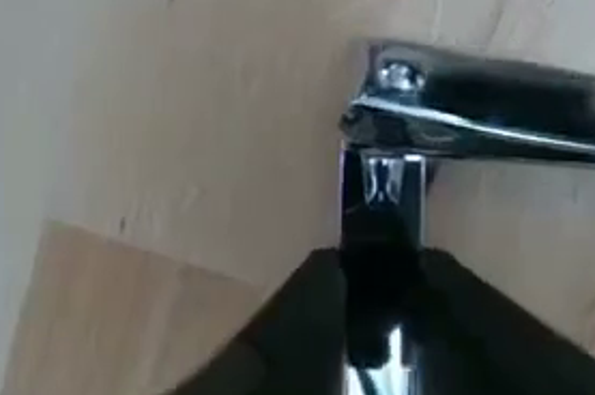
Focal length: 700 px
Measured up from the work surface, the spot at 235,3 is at zero inches.
